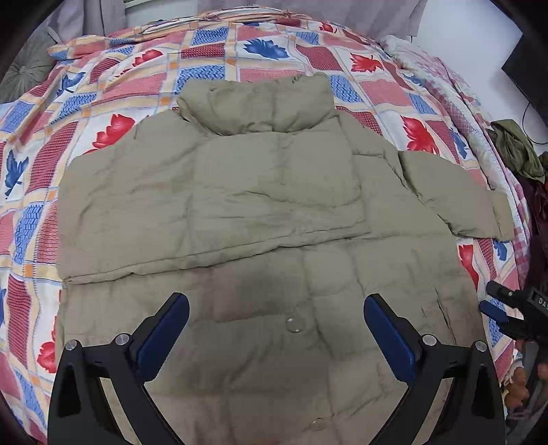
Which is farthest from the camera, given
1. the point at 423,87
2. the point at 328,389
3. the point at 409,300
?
the point at 423,87

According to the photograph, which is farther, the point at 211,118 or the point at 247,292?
the point at 211,118

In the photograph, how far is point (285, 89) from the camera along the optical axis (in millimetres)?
254

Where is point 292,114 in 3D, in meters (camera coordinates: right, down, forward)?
(0.023, -0.161, 0.252)

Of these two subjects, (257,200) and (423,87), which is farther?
(423,87)

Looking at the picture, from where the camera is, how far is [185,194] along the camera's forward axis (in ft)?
0.63

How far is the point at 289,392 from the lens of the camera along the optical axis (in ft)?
0.45

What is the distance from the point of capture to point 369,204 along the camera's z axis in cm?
23.7

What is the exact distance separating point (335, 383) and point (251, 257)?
14.1cm

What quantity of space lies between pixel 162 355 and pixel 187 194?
0.16m

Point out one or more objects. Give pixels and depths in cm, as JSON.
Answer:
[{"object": "large khaki puffer jacket", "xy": [260, 192], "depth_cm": 20.8}]

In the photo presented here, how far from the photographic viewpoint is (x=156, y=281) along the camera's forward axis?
16.5cm

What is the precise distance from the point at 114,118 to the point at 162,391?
0.40 m

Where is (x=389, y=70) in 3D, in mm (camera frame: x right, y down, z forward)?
(354, -510, 439)

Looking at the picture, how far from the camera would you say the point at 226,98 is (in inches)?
9.11

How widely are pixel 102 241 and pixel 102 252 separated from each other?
0.47 inches

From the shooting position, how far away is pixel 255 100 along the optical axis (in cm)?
24.4

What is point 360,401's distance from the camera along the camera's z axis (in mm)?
142
